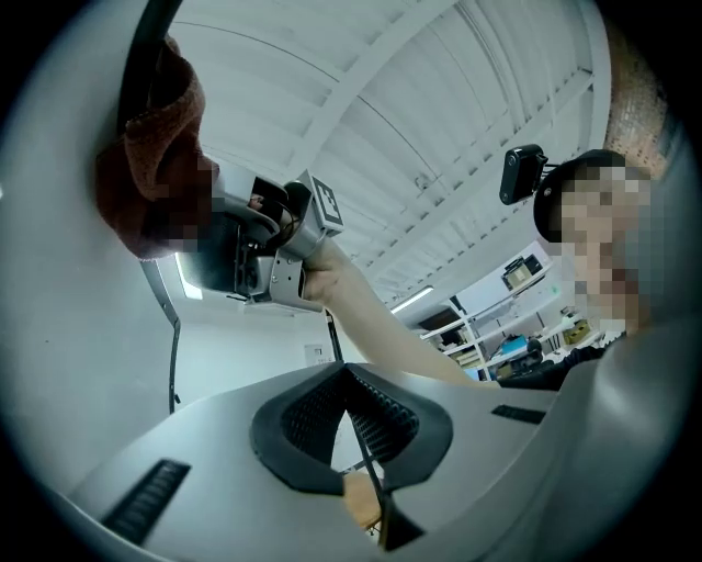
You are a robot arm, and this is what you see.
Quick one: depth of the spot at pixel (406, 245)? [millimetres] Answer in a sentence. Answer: The spot at pixel (406, 245) appears at a camera distance of 2008 mm.
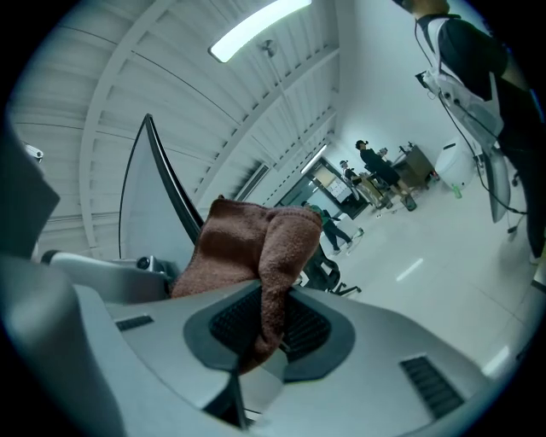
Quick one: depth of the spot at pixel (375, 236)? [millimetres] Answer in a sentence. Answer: The spot at pixel (375, 236) appears at a camera distance of 2187 mm.
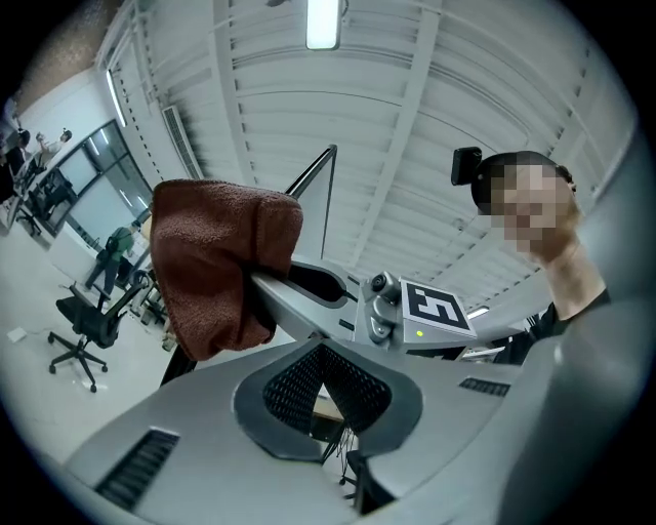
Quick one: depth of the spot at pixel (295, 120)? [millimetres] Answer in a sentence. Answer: The spot at pixel (295, 120) appears at a camera distance of 1194 mm.
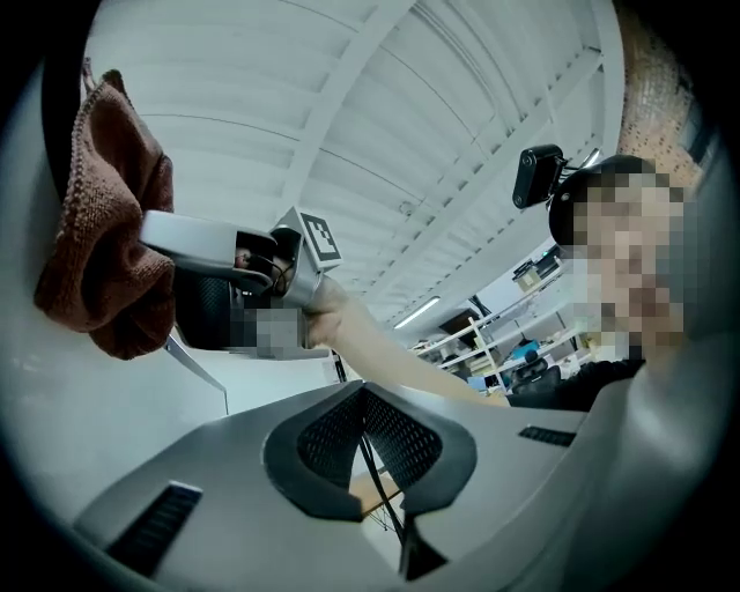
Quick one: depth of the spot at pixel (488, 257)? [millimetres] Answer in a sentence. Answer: The spot at pixel (488, 257) appears at a camera distance of 2986 mm.
